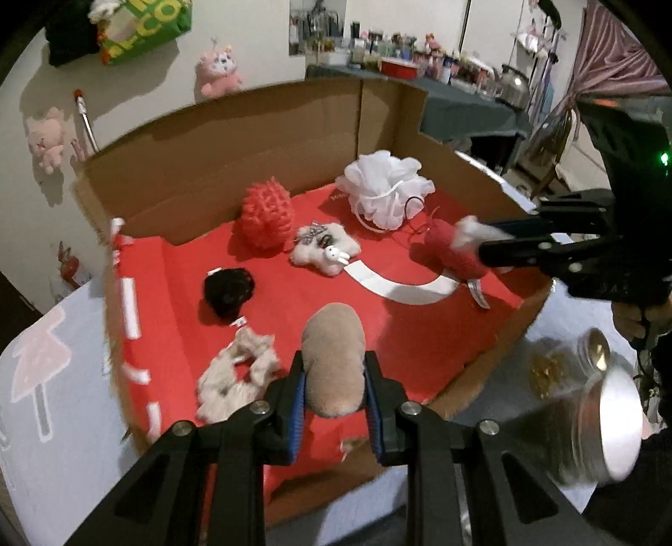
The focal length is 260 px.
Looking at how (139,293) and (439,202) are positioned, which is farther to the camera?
(439,202)

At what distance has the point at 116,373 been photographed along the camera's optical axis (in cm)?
10.3

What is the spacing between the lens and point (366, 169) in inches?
9.81

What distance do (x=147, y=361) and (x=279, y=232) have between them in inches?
5.91

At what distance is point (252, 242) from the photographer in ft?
0.781

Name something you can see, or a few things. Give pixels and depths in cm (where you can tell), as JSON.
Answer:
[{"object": "beige scrunchie", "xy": [240, 372]}, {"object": "white star plush", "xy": [325, 248], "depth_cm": 22.5}, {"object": "cardboard box", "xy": [214, 167], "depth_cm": 21.6}, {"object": "red plush toy", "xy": [449, 255]}, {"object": "pale blue patterned cloth", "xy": [56, 381]}, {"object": "white mesh pouf", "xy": [385, 188]}]

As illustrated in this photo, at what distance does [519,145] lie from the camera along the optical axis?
130.0 cm

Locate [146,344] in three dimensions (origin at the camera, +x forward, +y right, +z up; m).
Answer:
(0.149, -0.138, -0.049)

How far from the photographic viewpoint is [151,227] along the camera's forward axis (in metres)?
0.210

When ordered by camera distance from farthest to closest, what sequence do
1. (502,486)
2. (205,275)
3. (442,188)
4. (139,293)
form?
1. (442,188)
2. (205,275)
3. (139,293)
4. (502,486)

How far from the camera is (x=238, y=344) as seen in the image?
0.165m

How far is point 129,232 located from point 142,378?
0.483 feet

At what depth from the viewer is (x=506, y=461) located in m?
0.047

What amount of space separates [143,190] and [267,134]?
12.8cm

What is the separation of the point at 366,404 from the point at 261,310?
0.462ft

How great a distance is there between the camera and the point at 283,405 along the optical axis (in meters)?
0.077

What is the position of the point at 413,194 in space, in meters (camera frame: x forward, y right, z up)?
(0.256, 0.080, 0.082)

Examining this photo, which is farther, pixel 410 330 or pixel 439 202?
pixel 439 202
